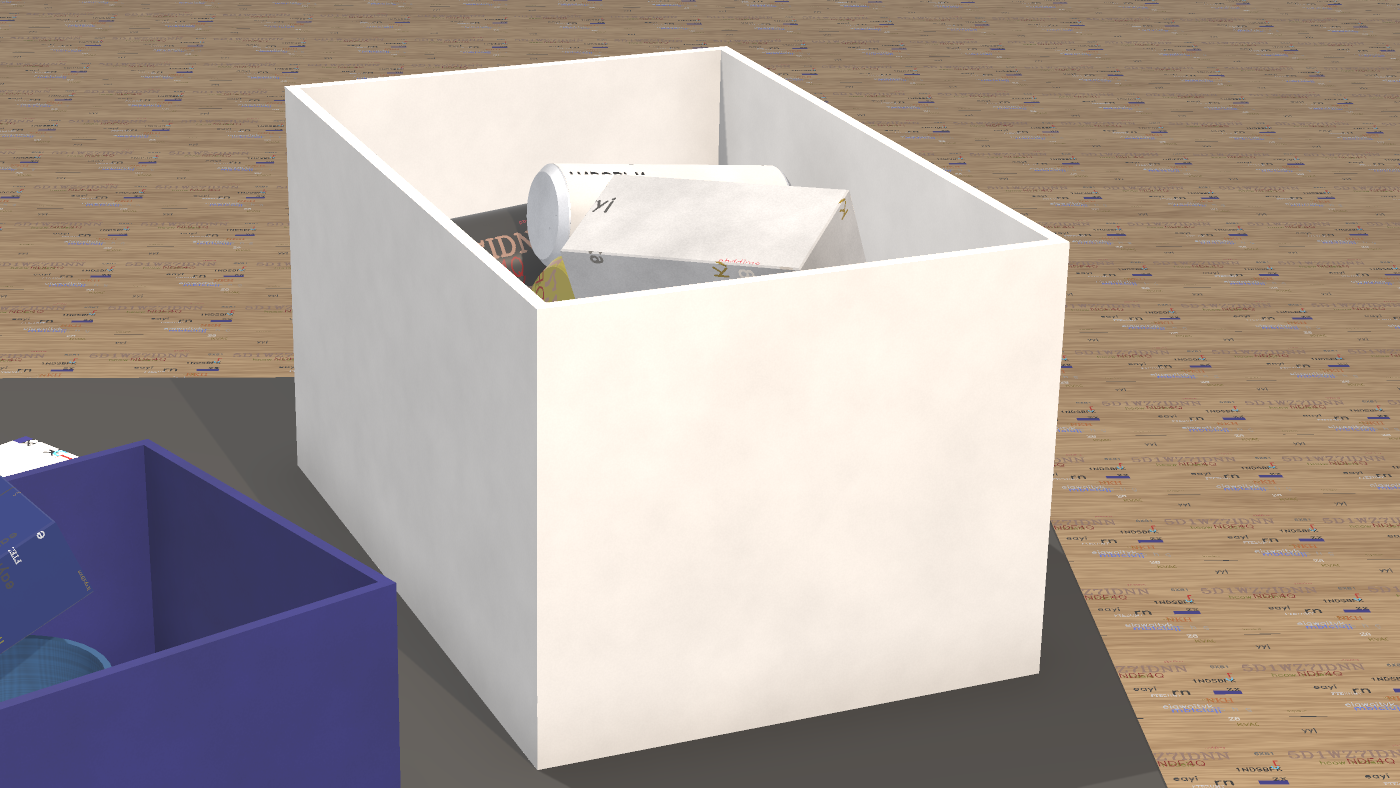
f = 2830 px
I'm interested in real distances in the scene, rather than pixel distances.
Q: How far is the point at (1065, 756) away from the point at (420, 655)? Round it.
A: Roughly 0.3m
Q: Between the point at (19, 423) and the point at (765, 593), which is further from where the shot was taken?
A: The point at (19, 423)
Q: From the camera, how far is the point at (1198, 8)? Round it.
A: Roughly 5.3m
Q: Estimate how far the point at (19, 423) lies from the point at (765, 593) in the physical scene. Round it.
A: Roughly 0.6m
